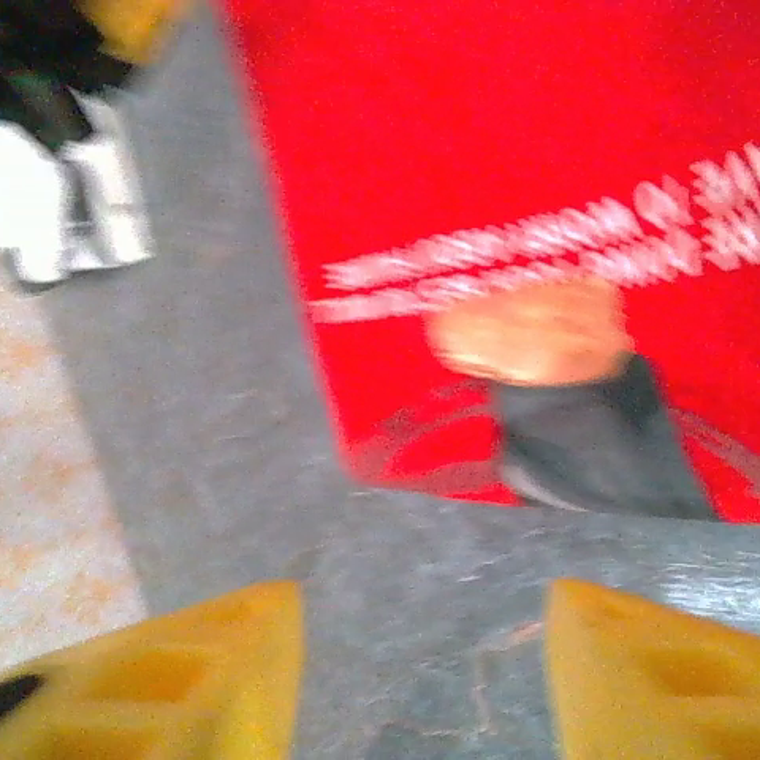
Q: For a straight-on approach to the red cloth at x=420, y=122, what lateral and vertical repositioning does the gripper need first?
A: 1 mm to the left, 59 mm up.
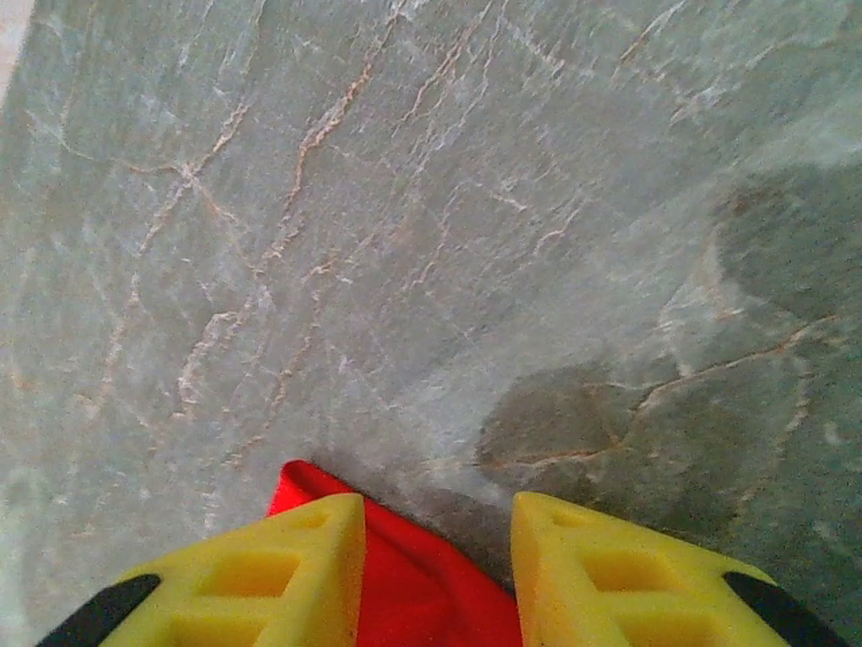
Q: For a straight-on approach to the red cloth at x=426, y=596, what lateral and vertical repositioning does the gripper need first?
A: 3 mm to the left, 26 mm down.
